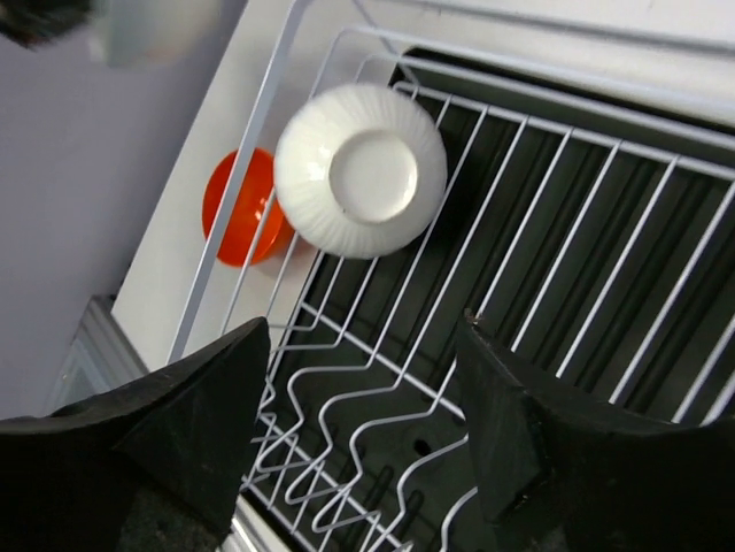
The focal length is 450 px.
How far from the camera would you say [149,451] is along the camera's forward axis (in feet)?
0.232

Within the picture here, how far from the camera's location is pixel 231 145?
519mm

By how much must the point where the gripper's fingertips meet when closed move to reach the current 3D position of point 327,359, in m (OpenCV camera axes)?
(-0.034, 0.051, 0.217)

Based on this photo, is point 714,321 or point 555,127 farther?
point 555,127

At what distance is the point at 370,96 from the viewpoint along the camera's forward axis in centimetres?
27.1

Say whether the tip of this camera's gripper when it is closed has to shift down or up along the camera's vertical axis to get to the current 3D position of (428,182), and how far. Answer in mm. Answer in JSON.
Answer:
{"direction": "up", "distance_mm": 74}

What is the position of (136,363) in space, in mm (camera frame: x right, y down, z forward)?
(-318, 119, 593)

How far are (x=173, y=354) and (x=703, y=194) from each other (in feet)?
1.111

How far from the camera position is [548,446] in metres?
0.065

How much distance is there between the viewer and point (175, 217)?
56.9 centimetres

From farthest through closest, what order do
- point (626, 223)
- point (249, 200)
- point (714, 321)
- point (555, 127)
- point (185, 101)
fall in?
point (185, 101), point (249, 200), point (555, 127), point (626, 223), point (714, 321)

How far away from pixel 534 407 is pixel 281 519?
0.368m

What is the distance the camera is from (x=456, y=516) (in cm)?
30.7

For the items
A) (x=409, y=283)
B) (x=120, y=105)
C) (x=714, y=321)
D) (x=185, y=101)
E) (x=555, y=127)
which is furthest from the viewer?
(x=185, y=101)

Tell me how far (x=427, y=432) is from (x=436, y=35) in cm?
32.4

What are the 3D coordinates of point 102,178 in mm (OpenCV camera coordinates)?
(-346, -120, 565)

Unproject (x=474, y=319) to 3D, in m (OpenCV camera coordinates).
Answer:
(0.065, 0.030, 0.297)

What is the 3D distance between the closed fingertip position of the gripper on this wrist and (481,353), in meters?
0.051

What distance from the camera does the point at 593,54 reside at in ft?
1.042

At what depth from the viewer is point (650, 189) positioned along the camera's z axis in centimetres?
25.2

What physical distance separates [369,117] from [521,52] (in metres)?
0.165

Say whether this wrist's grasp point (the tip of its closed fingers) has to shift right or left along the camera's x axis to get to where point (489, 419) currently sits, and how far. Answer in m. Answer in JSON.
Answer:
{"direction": "right", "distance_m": 0.030}

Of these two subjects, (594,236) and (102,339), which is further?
(102,339)

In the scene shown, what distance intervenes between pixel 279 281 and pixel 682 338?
29.7cm

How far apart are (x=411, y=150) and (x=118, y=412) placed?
0.731 ft

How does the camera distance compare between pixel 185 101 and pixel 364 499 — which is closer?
pixel 364 499

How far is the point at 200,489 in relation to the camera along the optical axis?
91 millimetres
